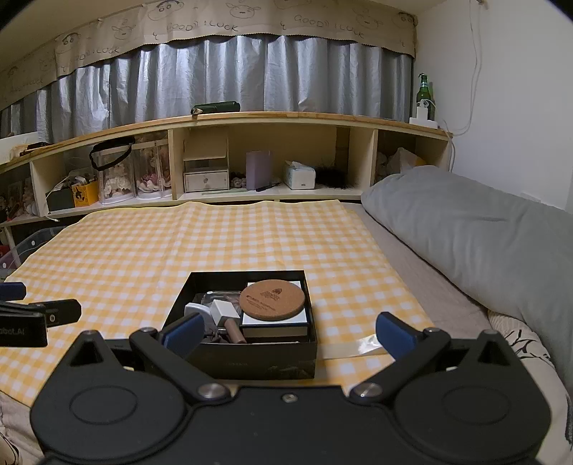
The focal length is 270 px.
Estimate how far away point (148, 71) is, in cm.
84.9
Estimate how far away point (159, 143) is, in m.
0.806
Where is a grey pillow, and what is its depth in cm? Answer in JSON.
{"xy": [504, 247], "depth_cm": 40.0}
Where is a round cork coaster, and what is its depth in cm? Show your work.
Position in the image: (269, 299)
Endpoints: (239, 300), (304, 300)
Size in pixels = 304 - 239 = 65 px
Real size: about 9.6 cm
Depth = focal length * real size / size in pixels = 270 * 9.6 / 65 = 39.9 cm
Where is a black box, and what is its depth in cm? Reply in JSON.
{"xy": [261, 360], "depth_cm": 29.6}
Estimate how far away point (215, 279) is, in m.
0.441
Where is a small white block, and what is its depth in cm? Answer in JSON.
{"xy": [221, 309], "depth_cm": 35.5}
